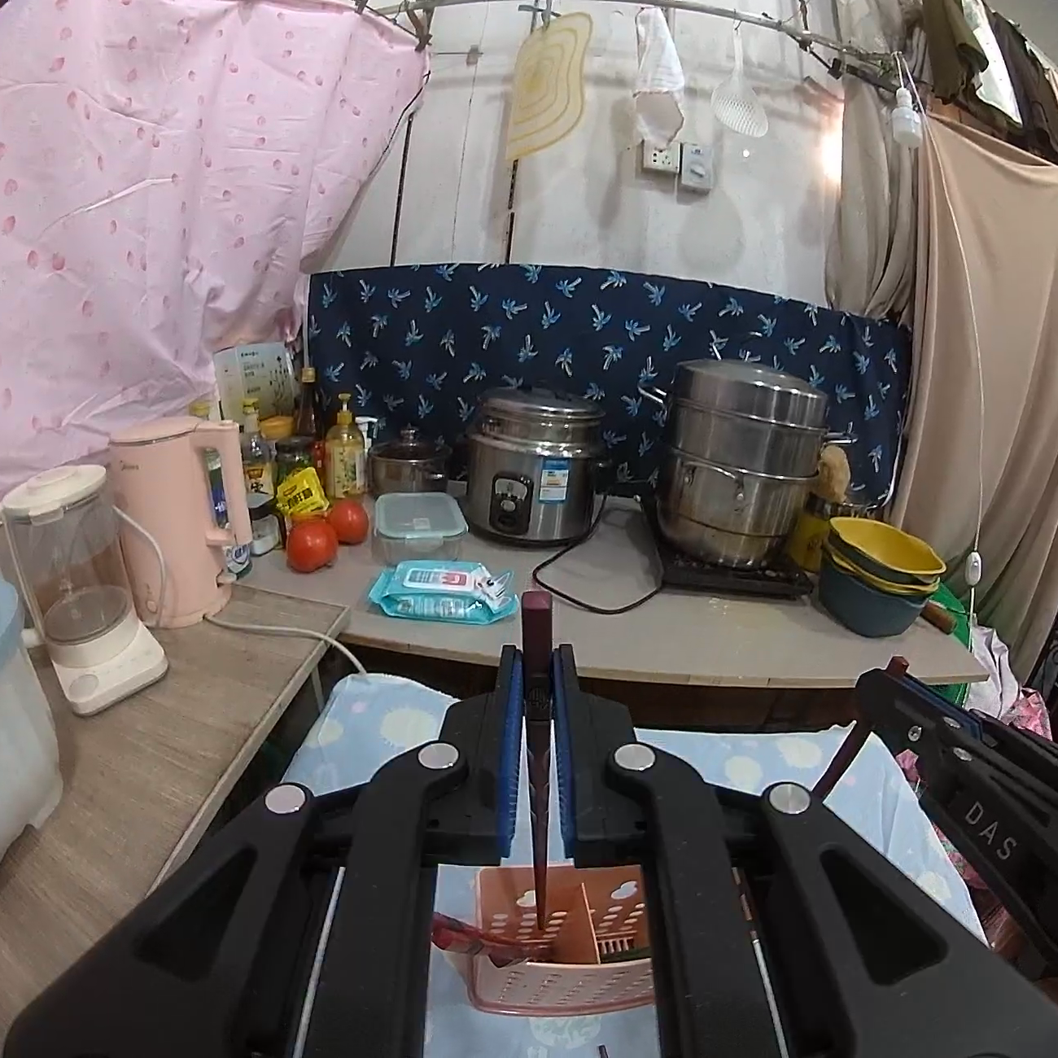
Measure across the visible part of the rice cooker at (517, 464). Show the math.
Physical size ≈ 24.3 cm
Edges: (468, 462), (603, 469)
Size in pixels = √((603 − 468)² + (469 − 462)²) = 135 px
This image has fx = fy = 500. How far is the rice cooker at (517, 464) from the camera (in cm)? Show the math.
Distance = focal length × physical size / size in pixels = 500 × 24.3 / 135 = 90.0 cm
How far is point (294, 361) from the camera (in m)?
1.081
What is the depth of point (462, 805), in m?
0.072
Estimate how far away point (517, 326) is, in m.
1.022
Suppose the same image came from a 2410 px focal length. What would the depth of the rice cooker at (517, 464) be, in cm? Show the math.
Distance = focal length × physical size / size in pixels = 2410 × 24.3 / 135 = 433.8 cm
